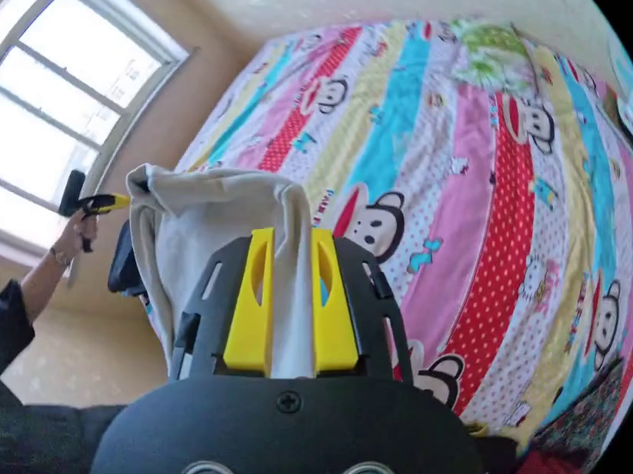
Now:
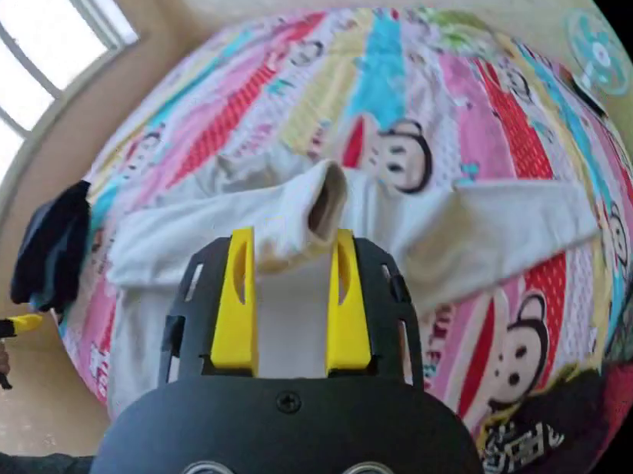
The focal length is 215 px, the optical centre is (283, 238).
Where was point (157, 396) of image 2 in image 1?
on the gripper
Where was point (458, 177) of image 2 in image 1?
[417, 252]
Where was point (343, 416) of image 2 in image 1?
on the gripper
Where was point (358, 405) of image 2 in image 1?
on the gripper
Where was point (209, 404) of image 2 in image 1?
on the gripper
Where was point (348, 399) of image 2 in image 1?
on the gripper
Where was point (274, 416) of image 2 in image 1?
on the gripper
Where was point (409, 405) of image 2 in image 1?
on the gripper
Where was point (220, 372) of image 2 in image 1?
on the gripper
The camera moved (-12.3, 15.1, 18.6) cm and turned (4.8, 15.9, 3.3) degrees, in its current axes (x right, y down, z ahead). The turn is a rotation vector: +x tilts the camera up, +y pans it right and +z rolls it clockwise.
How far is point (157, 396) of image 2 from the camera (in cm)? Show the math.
Match in image 1: it moves with the camera, so can't triangulate
Depth by eye ≈ 4.4 cm
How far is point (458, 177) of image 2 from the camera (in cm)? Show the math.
Match in image 1: (417, 252)
Lens distortion: too large to triangulate
Depth by eye ≈ 27.1 cm
